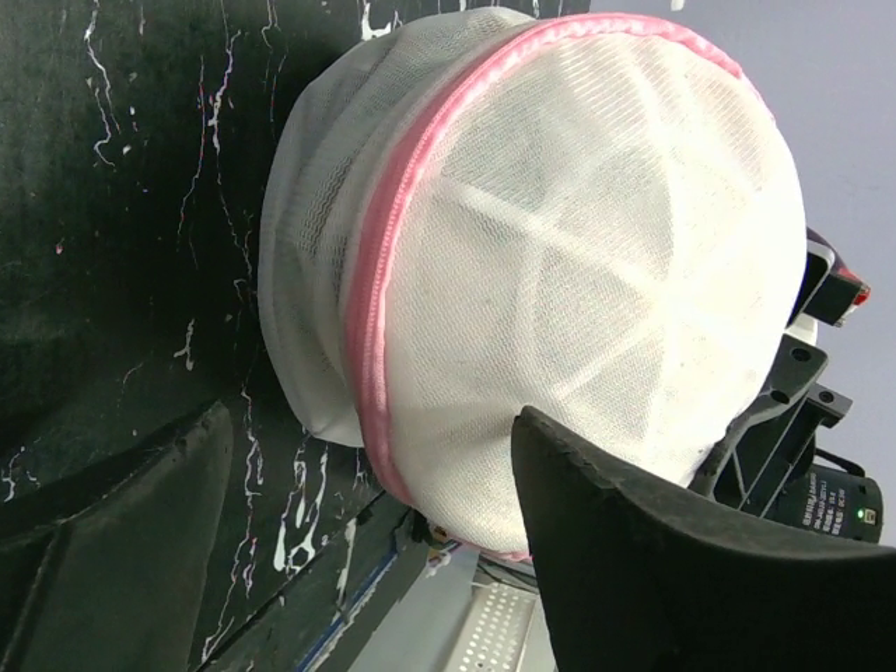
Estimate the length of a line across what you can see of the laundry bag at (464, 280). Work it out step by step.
Actual size ≈ 16.3 cm
Edges: (260, 271), (796, 296)
Size in pixels = sqrt((796 - 260)^2 + (296 - 271)^2) = 537 px
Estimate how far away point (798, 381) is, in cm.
25.7
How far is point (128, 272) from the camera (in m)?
0.154
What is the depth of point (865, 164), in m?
0.610
